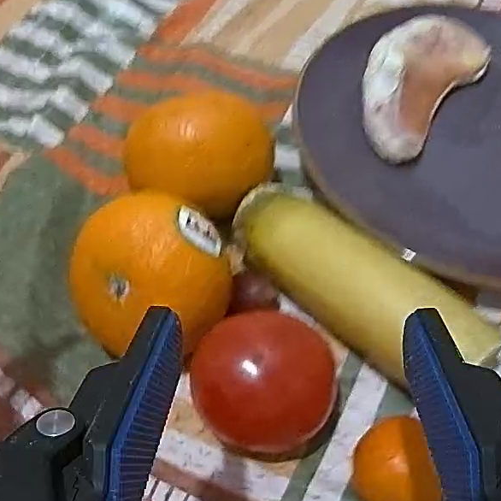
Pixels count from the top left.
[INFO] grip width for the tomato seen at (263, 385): 5 centimetres
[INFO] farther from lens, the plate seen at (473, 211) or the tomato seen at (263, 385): the plate
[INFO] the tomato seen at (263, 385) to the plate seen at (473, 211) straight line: 13 centimetres
